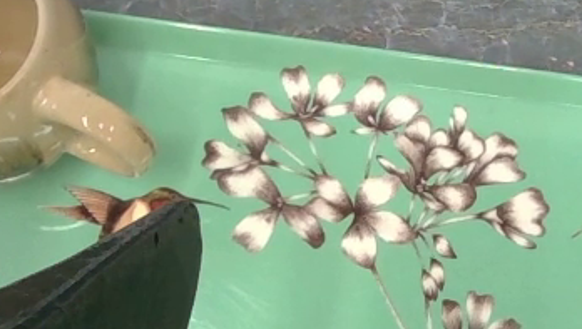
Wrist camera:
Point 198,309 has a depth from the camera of 35.2 centimeters.
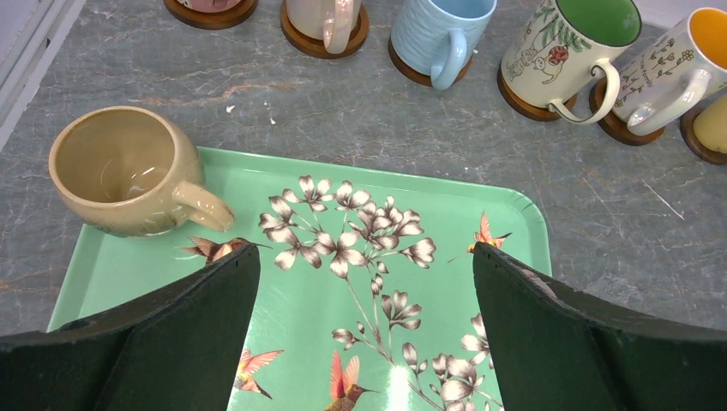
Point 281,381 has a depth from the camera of 31.8 centimeters.
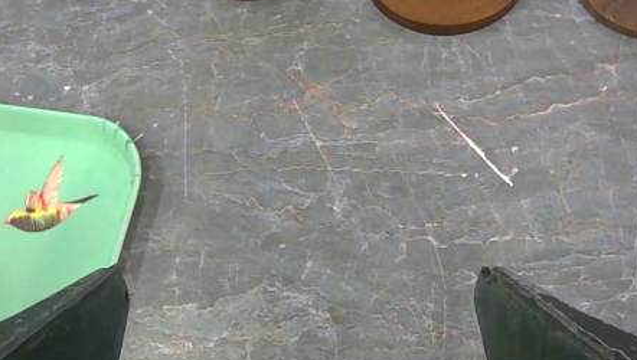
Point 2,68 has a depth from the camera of 43.4 centimeters.
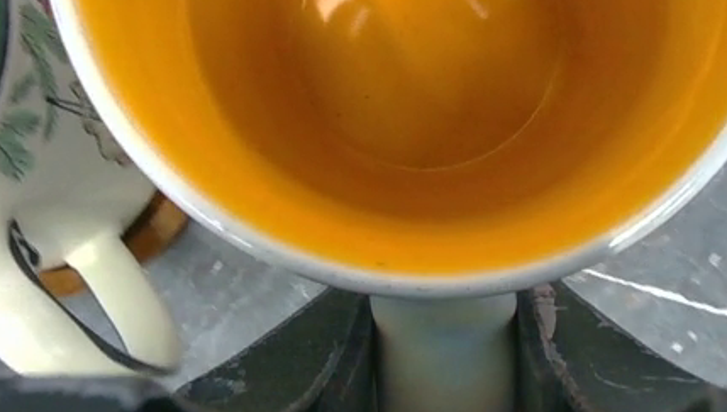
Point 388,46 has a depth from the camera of 14.3 centimeters.
